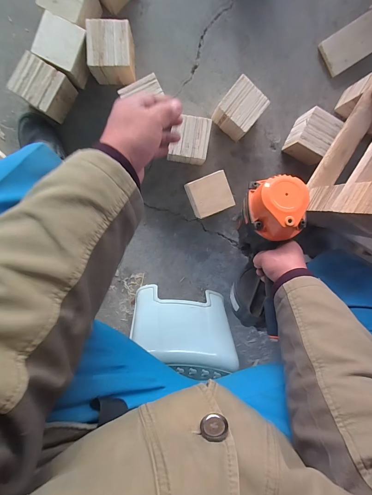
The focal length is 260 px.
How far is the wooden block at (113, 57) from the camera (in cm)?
61.3
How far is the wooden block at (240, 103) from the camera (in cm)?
64.6
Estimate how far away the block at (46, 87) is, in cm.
61.7
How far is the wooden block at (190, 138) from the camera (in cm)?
64.9
